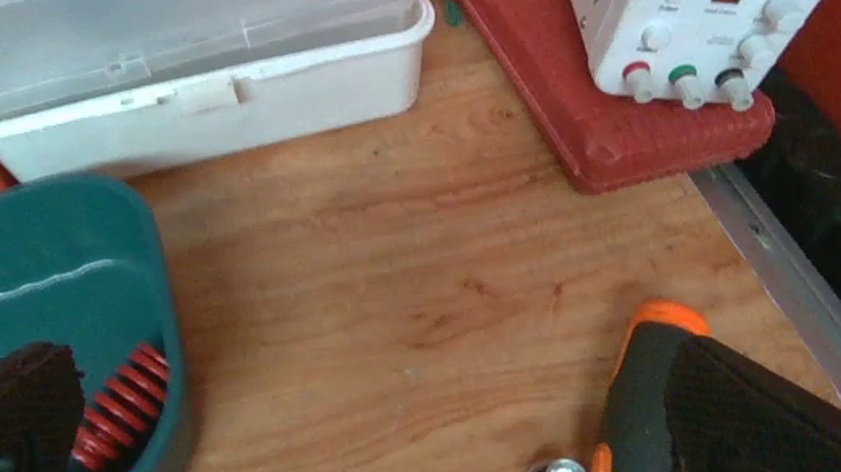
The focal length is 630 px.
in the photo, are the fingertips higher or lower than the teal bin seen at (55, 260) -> lower
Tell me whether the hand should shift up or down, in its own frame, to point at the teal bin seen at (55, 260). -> down
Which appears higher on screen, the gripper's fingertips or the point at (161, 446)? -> the gripper's fingertips
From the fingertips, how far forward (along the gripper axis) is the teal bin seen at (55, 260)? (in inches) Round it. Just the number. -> 8
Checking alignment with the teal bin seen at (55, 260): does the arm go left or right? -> left
